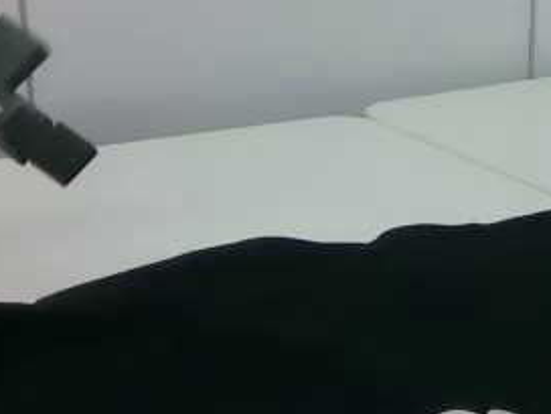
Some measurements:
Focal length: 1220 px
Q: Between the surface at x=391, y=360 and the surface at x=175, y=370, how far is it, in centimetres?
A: 8.4
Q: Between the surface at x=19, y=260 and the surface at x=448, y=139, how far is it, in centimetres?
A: 31.9
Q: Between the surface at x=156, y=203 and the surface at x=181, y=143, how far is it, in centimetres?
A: 13.3
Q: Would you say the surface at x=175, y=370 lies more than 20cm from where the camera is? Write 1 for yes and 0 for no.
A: 1
